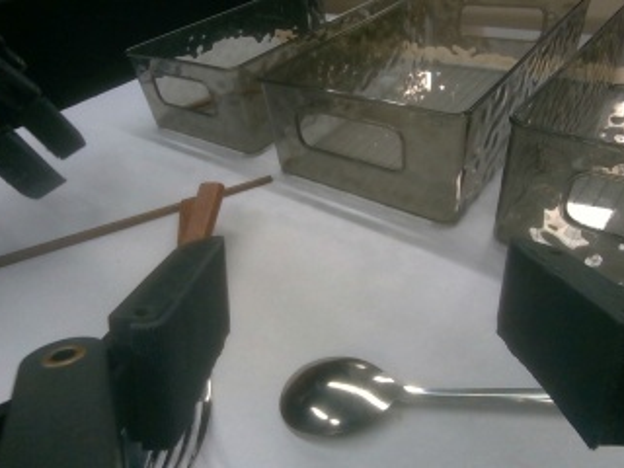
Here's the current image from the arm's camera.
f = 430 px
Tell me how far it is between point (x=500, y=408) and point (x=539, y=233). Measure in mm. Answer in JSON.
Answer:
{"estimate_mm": 97}
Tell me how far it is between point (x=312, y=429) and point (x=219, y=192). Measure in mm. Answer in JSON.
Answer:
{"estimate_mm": 157}
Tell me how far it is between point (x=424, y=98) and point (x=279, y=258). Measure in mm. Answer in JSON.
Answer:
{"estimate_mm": 239}
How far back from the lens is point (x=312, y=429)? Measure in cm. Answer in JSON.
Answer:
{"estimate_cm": 18}
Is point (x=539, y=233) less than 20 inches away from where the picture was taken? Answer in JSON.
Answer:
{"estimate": true}
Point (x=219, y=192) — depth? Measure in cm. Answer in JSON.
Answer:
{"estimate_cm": 27}
